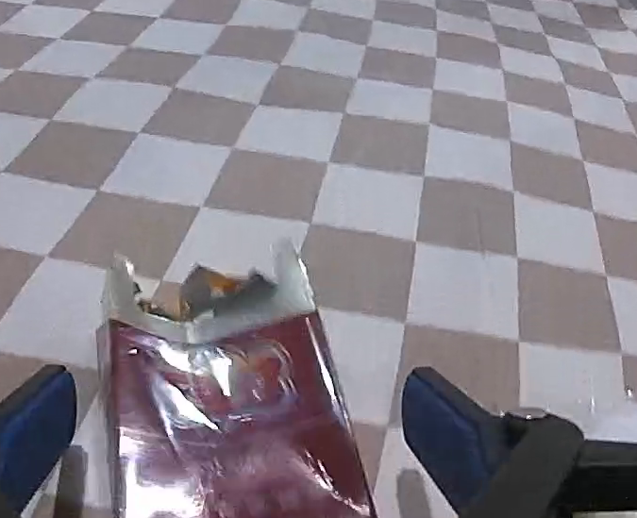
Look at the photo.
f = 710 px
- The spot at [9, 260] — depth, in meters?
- 0.214m.
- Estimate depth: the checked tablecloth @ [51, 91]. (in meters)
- 0.295m.
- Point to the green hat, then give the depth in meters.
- I can't find the green hat in this picture.
